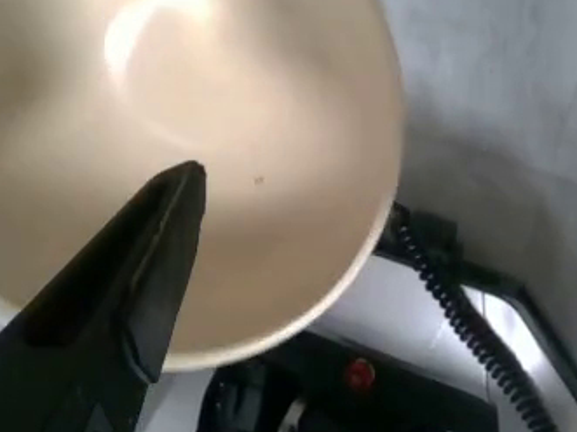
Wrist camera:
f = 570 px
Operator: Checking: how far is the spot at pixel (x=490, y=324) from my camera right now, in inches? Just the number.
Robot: 18.5
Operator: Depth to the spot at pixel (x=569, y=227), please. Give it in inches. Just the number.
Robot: 24.8
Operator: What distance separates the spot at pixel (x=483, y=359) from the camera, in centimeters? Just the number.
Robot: 46.9
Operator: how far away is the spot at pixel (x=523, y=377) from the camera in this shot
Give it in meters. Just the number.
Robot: 0.464
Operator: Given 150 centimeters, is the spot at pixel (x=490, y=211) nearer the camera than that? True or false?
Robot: True.
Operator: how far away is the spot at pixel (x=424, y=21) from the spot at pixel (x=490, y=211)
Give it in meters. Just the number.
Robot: 0.246
